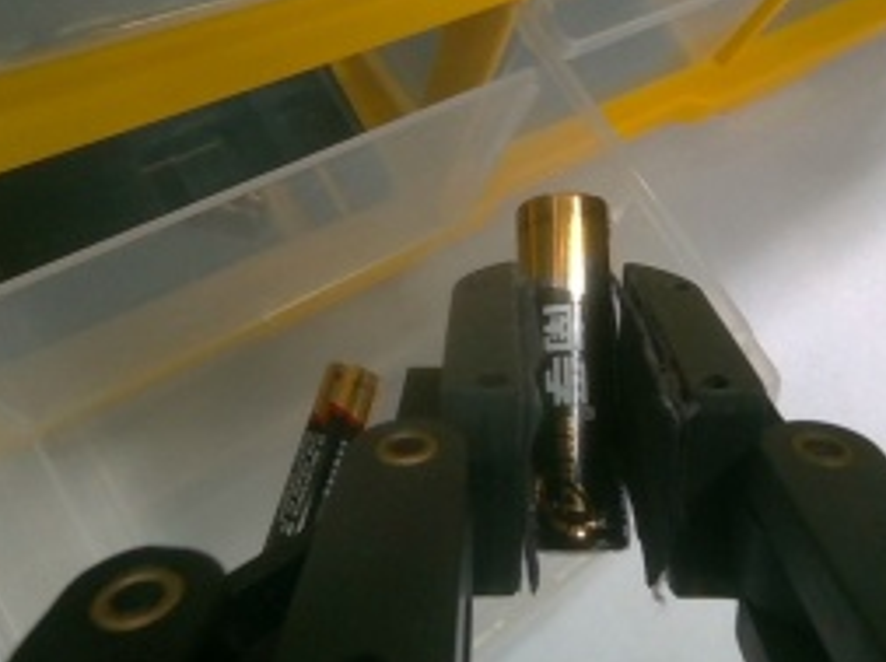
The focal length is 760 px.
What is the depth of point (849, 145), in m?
0.310
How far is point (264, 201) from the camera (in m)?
0.129
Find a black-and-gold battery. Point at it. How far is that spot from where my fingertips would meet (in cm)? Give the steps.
Where the fingertips would meet: pixel (562, 334), depth ≈ 11.4 cm
Black-and-gold battery: pixel (562, 218), depth ≈ 9.2 cm
Forward = object depth − fingertip depth = 9.2 − 11.4 = -2.2 cm
Right of the fingertips ≈ -0.2 cm
Down from the fingertips ≈ -1.5 cm
Straight-line distance = √(forward² + right² + down²) = √((-2.2)² + (-0.2)² + (-1.5)²) = 2.7 cm
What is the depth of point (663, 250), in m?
0.137
